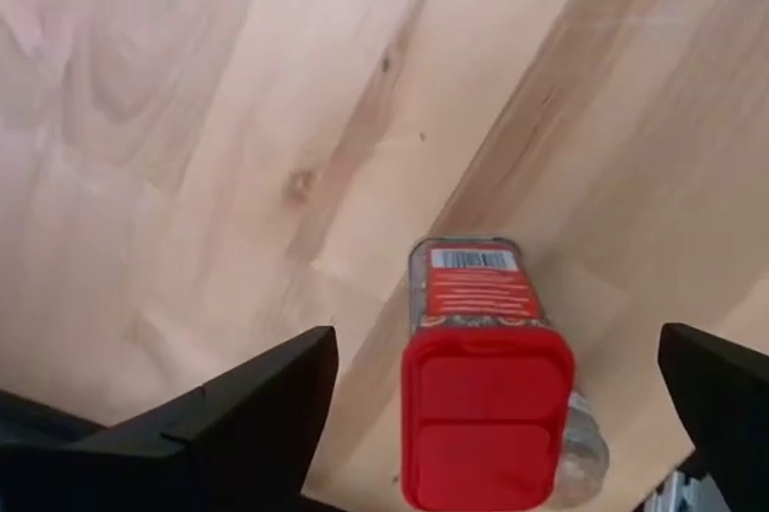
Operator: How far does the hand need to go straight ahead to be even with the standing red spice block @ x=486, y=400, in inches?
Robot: 0.4 in
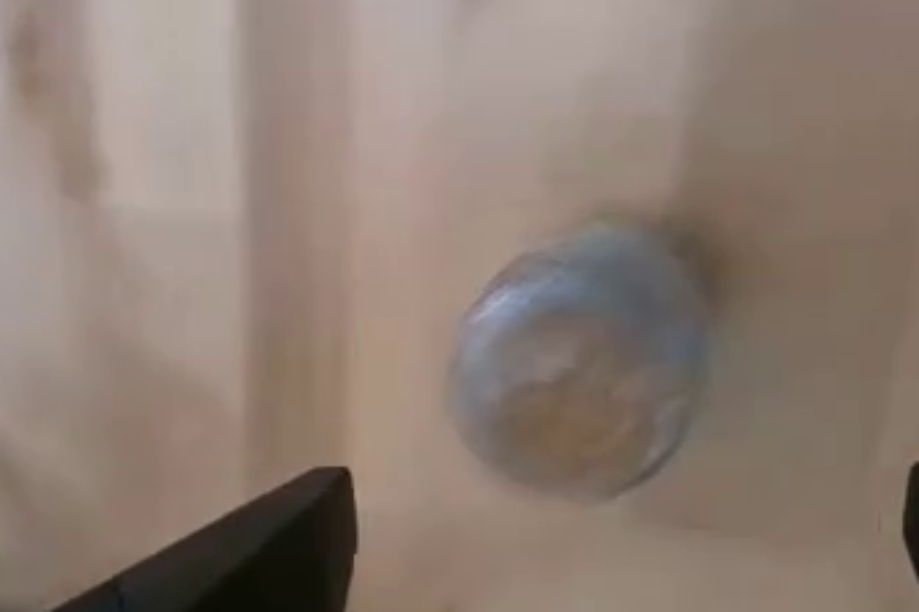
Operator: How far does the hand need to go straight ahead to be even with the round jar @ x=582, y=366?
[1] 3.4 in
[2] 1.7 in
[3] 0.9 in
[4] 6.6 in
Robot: 3
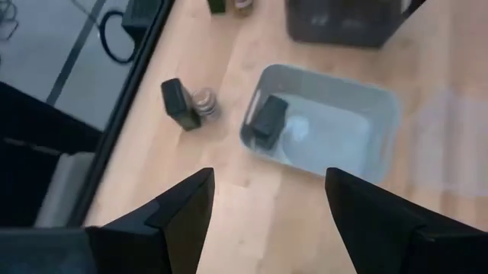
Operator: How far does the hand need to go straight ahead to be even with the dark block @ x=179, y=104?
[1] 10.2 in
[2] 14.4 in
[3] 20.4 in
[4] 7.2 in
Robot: 1
